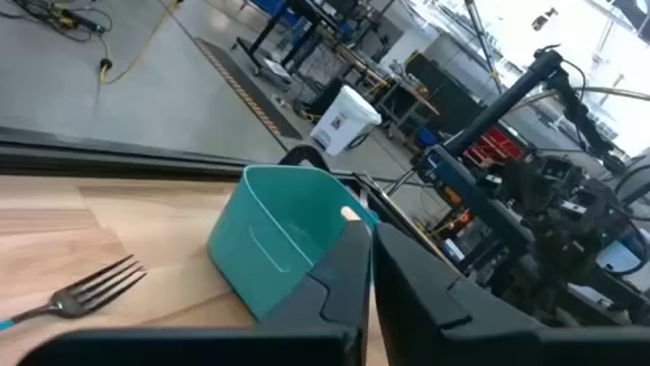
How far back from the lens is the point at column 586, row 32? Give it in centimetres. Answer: Somewhere near 401.3 centimetres.
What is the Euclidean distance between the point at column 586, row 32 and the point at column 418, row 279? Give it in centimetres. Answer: 492.6 centimetres or so.
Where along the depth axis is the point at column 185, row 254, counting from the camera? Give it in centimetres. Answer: 35.7 centimetres.
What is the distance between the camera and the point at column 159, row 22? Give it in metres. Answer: The depth is 3.758 metres.
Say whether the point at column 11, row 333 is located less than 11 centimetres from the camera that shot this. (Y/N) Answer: N
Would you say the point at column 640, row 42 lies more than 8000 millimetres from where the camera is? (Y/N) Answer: N
